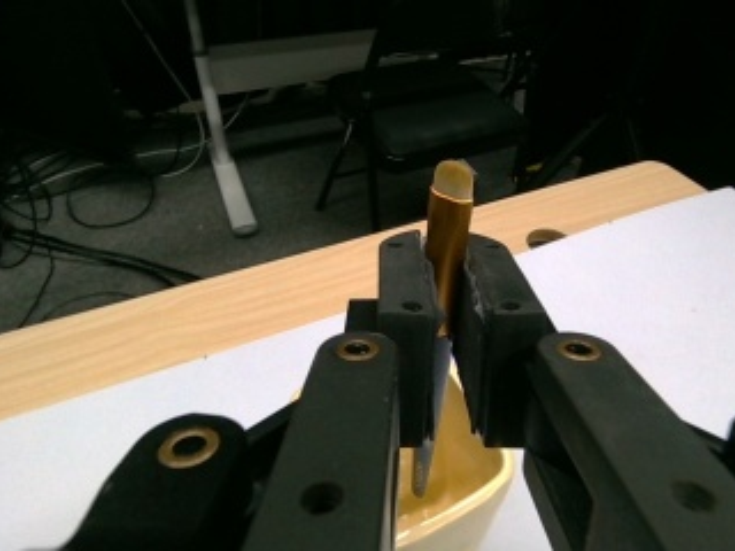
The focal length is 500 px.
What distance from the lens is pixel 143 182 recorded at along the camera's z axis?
1.665 metres

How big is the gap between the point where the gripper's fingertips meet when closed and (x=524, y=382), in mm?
35

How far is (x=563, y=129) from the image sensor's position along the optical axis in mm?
1431

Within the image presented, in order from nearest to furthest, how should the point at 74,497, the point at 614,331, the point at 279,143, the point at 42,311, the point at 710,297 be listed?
the point at 74,497 → the point at 614,331 → the point at 710,297 → the point at 42,311 → the point at 279,143

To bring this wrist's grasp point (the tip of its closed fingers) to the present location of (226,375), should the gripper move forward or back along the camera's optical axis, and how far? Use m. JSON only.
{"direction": "forward", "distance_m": 0.258}

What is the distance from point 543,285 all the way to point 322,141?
5.087ft

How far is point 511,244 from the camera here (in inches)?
19.63

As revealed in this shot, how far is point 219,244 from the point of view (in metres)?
1.446

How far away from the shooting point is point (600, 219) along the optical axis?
530 mm

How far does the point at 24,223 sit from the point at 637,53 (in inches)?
69.15

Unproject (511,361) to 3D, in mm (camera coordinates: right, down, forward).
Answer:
(24, 14, 80)

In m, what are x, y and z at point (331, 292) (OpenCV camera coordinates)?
(-0.031, 0.016, 0.454)

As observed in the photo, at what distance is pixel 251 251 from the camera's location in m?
1.429

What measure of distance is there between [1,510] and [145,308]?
17.7cm

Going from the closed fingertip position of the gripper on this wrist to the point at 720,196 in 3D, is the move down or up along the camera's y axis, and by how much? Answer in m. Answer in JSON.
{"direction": "up", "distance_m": 0.090}

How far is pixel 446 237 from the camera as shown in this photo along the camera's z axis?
0.096 m

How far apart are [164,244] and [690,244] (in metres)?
1.328

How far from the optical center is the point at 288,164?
5.745 feet

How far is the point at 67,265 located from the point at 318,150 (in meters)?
0.861

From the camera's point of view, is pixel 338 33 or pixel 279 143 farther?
pixel 279 143

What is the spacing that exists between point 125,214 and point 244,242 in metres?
0.396

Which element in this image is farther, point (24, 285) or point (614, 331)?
point (24, 285)

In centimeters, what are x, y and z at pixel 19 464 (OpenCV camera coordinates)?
(-21.4, 11.7, 32.4)

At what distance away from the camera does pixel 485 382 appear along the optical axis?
0.270 ft

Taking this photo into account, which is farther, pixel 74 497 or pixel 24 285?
pixel 24 285

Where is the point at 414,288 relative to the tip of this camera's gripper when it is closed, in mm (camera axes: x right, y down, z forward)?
(-10, 0, -23)

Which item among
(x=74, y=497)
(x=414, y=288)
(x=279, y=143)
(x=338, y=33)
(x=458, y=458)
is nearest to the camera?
(x=414, y=288)
